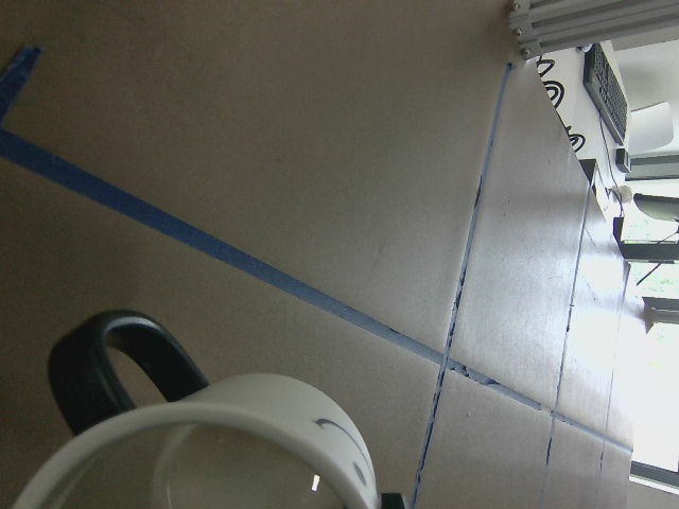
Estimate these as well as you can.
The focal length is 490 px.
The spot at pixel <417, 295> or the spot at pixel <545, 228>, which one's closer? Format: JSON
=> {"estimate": "spot at pixel <417, 295>"}
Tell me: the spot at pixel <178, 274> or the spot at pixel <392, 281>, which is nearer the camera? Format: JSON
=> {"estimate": "spot at pixel <178, 274>"}
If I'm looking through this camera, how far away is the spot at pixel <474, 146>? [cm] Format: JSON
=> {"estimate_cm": 49.5}
